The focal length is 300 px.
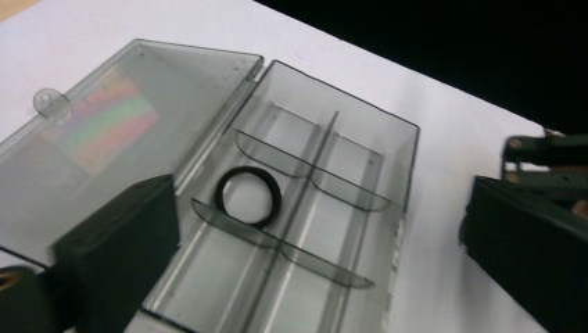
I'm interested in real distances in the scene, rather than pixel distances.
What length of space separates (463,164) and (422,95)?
8.5cm

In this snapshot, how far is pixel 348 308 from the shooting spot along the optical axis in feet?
0.620

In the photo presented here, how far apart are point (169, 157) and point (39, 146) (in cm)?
8.0

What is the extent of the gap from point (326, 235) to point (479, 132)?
20.6cm

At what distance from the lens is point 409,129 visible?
226 millimetres

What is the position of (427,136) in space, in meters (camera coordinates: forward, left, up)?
(0.284, -0.126, 0.029)

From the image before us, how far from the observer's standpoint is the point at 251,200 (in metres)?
0.213

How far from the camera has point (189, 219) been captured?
192mm

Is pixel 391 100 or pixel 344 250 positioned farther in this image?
pixel 391 100

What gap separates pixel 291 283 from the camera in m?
0.189

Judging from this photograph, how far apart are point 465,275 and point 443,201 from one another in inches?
2.31

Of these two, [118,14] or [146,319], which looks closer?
[146,319]

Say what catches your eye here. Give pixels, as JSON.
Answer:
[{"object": "black ring", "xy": [248, 196]}]

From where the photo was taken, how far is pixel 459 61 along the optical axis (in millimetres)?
403

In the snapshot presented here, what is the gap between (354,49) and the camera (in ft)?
1.074

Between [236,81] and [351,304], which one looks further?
[236,81]

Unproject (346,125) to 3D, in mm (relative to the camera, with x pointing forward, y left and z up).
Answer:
(247, -42, 34)

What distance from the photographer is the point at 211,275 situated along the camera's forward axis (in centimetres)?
18.1
